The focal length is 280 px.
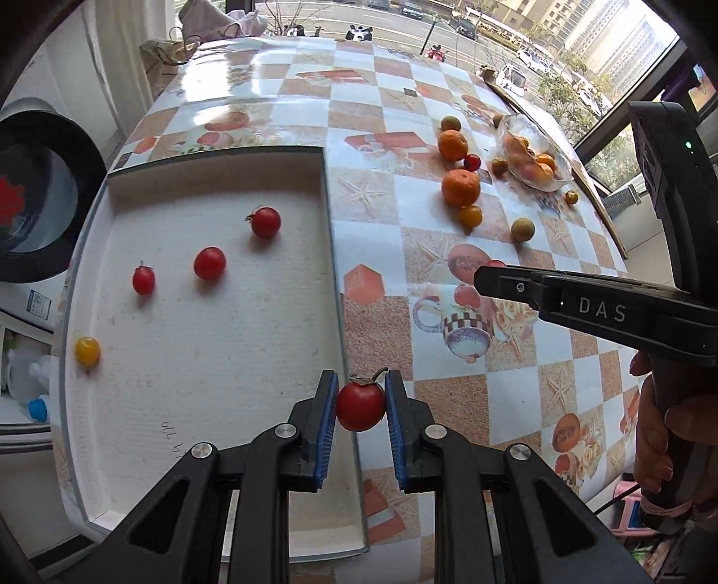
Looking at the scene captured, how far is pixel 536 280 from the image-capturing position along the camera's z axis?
0.120m

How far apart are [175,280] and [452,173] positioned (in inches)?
9.93

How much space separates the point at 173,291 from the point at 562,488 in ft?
0.752

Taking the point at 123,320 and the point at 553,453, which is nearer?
the point at 123,320

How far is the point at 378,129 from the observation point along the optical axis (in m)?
0.265

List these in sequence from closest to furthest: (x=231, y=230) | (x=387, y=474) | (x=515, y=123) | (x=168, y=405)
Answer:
(x=168, y=405)
(x=387, y=474)
(x=231, y=230)
(x=515, y=123)

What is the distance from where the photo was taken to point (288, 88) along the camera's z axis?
264 millimetres

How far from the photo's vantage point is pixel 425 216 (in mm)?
237

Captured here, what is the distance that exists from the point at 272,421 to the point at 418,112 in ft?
1.242

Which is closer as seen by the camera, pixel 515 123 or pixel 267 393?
pixel 267 393

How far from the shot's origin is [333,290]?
7.64 inches

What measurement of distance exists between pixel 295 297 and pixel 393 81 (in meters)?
0.368

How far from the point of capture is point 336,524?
14.5 centimetres

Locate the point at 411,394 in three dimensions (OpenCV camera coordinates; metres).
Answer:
(0.035, 0.062, 0.188)

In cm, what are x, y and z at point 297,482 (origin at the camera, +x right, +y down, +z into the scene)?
(-1.7, 4.6, 6.1)

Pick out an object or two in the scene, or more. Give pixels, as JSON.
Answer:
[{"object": "shallow rectangular tray", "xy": [326, 251]}, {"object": "curled green stem", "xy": [379, 373]}]

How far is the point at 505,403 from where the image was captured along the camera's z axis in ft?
0.659

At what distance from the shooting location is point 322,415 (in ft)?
0.271
